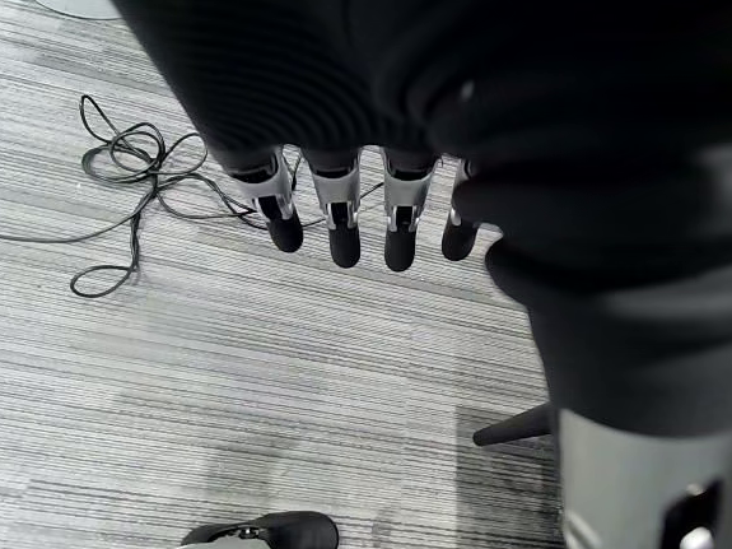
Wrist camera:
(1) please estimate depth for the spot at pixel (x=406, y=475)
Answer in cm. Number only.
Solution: 55.3
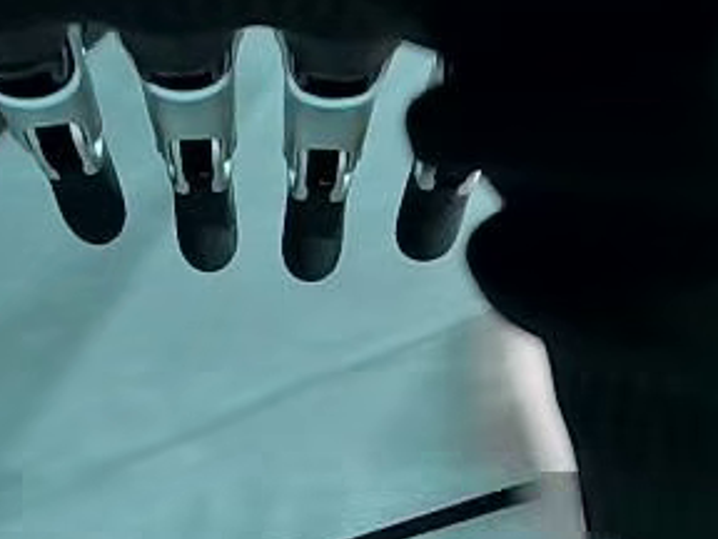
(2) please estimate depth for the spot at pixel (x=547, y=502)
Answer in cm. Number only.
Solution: 26.5
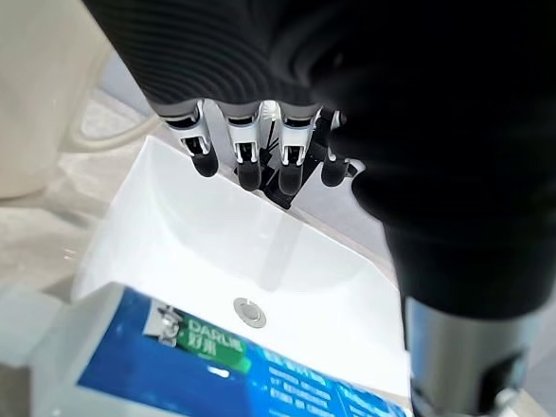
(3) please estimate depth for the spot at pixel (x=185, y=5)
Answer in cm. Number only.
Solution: 6.3
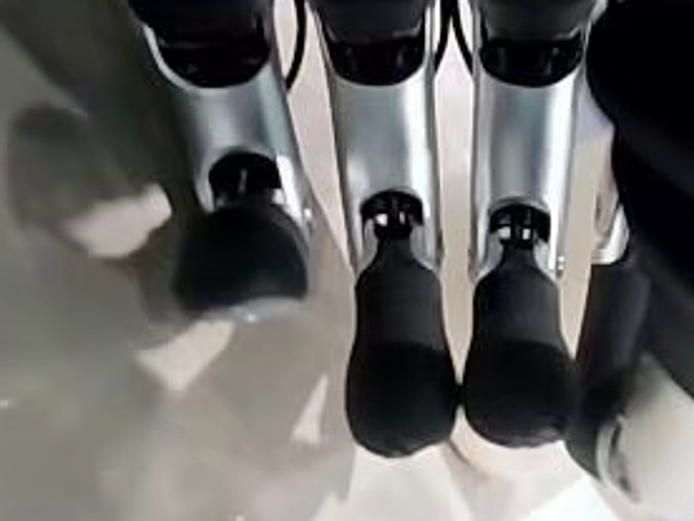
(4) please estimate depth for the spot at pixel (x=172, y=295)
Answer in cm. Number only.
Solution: 12.9
